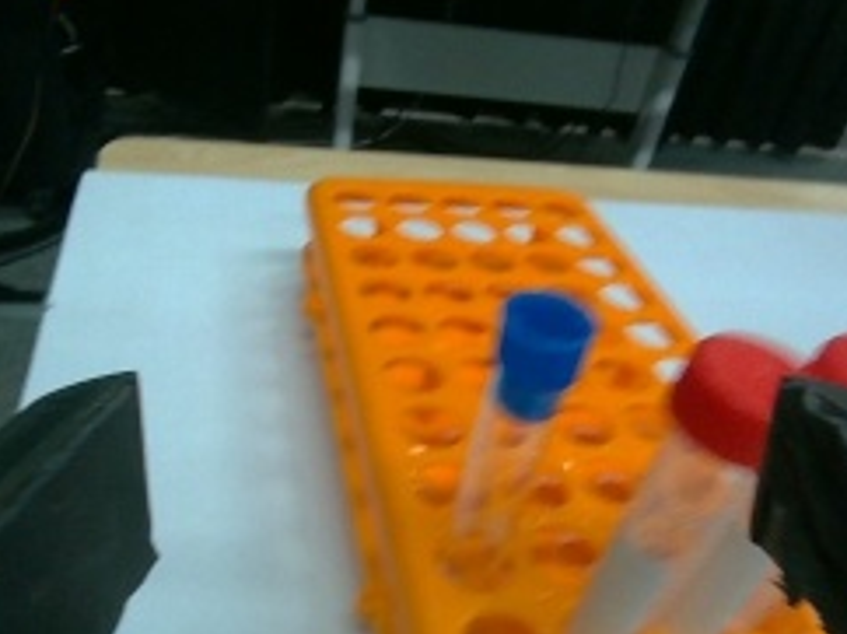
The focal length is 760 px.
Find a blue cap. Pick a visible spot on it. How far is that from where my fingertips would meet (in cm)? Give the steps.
Where the fingertips would meet: at (446, 440), depth: about 11.4 cm
Blue cap: at (547, 327), depth: about 13.1 cm
Ahead = object depth - fingertip depth = 13.1 - 11.4 = 1.7 cm
Right of the fingertips: about 1.9 cm
Down from the fingertips: about -1.8 cm
Straight-line distance = sqrt(ahead^2 + right^2 + down^2) = sqrt(1.7^2 + 1.9^2 + (-1.8)^2) = 3.1 cm
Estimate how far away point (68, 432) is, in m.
0.080
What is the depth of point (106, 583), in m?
0.083
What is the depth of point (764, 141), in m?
2.446
